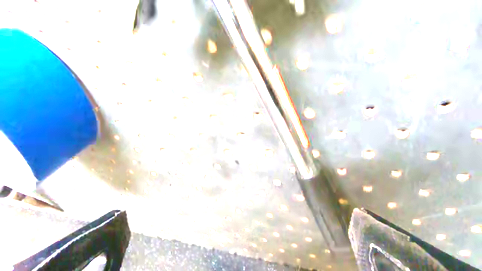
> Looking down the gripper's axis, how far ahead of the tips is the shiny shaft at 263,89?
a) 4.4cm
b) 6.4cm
a) 4.4cm
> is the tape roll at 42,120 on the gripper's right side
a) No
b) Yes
a) No
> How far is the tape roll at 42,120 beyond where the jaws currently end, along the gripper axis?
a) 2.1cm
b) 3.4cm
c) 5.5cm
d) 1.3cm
c) 5.5cm
